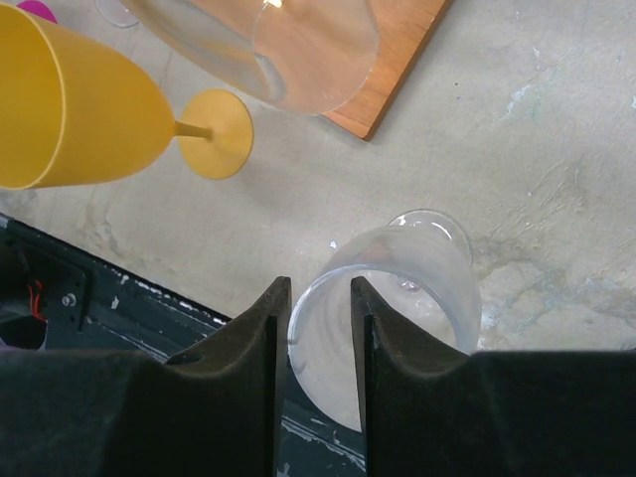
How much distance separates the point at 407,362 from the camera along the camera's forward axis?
0.232ft

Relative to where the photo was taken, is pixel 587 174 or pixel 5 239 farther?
pixel 5 239

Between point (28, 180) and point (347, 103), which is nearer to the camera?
point (28, 180)

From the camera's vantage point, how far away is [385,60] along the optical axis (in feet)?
0.851

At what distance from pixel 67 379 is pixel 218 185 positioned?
0.318 meters

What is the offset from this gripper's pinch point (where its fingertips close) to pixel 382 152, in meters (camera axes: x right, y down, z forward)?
(0.044, -0.083, 0.139)

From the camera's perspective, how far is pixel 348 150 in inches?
11.67

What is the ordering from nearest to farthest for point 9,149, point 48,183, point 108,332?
point 48,183, point 9,149, point 108,332

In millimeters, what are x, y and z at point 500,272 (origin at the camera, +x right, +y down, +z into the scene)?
(124, 20, 274)

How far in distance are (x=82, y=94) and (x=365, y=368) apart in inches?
6.75

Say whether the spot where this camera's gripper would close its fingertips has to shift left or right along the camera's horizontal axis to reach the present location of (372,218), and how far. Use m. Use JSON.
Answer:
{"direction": "right", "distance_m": 0.037}

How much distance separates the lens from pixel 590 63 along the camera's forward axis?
24.0 cm

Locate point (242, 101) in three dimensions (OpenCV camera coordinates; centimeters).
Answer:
(-6.7, -11.6, 31.9)

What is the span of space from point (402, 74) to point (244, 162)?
143mm

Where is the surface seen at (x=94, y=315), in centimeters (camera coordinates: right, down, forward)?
(-24.0, 7.5, 40.3)

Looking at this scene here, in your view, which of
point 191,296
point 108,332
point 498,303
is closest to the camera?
point 498,303

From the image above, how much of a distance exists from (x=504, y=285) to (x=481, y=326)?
3.4cm

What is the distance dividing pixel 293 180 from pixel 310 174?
0.050 feet

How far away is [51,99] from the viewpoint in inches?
8.85

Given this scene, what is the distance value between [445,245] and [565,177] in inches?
3.48

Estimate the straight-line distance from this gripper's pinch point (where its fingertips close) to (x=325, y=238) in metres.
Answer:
0.164

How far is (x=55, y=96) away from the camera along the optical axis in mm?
226

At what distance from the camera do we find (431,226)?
284 mm

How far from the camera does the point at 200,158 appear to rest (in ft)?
1.107

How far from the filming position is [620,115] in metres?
0.238

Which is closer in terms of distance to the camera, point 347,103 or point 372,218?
point 347,103

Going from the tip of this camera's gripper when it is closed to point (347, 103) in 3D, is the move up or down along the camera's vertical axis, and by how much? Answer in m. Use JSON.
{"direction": "up", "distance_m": 0.113}
